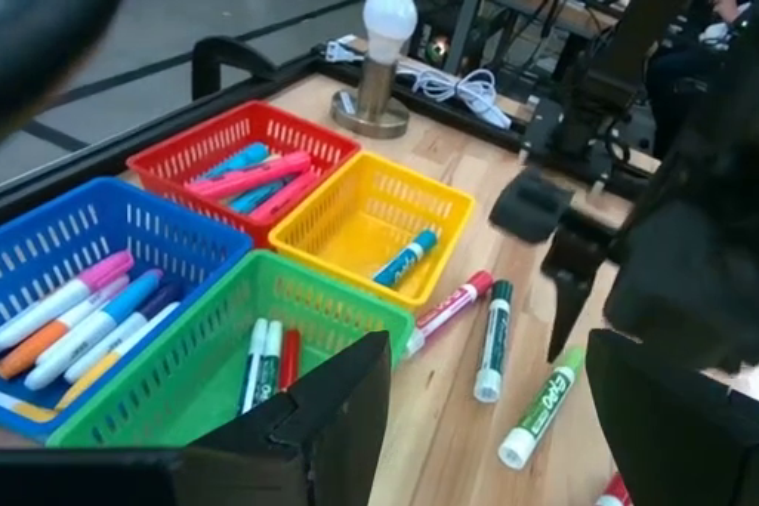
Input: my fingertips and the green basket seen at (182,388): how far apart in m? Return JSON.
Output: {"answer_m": 0.233}
